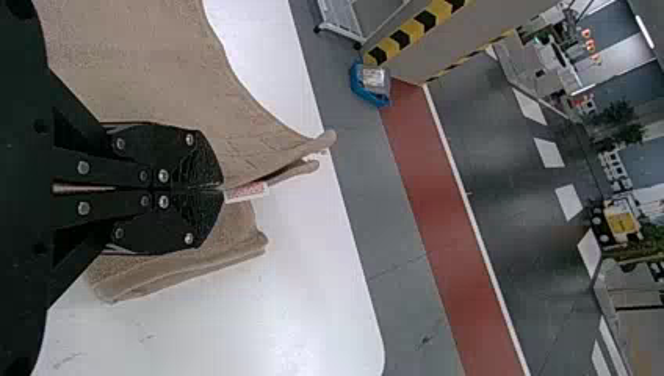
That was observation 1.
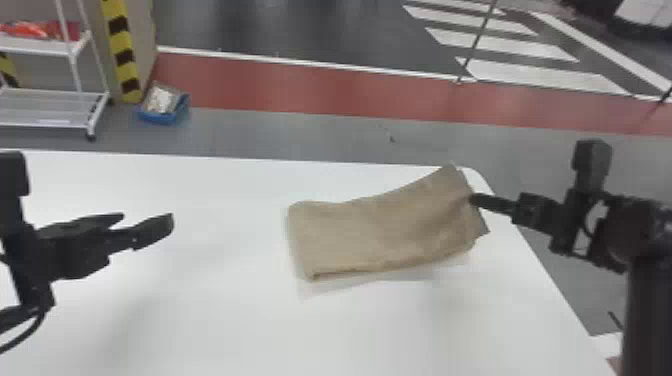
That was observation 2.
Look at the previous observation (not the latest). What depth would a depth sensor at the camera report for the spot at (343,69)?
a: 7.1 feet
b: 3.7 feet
a
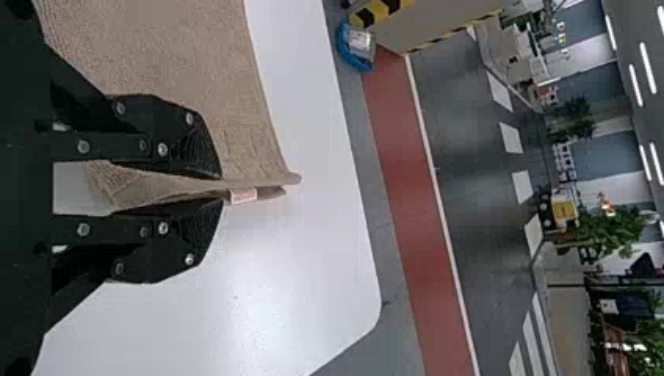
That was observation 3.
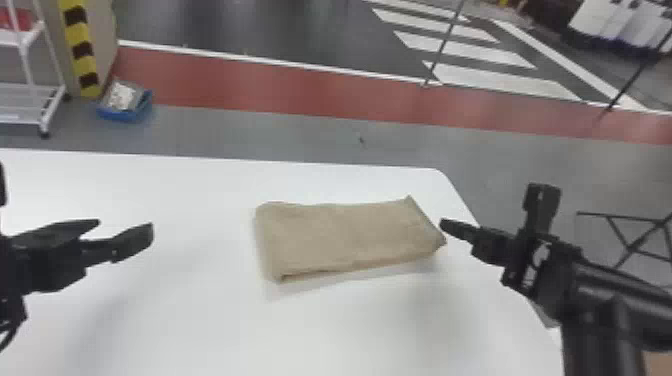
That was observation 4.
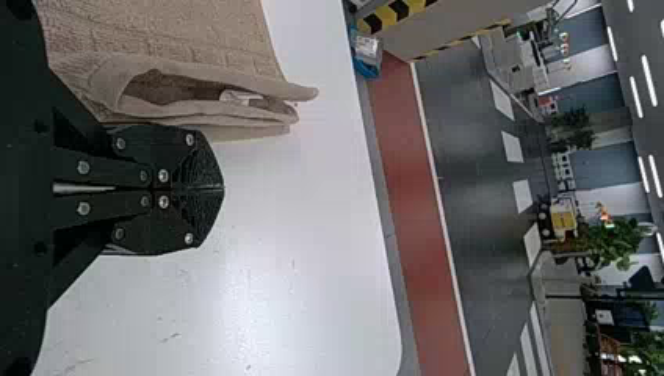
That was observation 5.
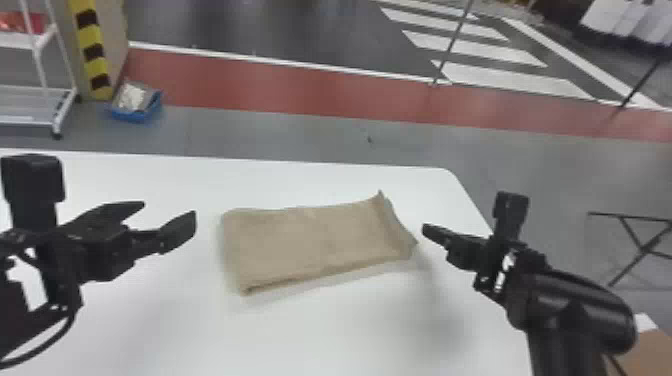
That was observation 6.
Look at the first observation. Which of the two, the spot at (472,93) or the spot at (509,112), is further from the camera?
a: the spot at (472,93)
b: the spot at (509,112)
b
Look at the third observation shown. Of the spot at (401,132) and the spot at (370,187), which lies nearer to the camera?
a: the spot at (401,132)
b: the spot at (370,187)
b
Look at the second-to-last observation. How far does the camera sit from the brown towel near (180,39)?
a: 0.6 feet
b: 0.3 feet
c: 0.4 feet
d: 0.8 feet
d
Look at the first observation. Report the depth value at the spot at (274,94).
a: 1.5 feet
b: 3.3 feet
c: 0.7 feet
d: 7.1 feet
a
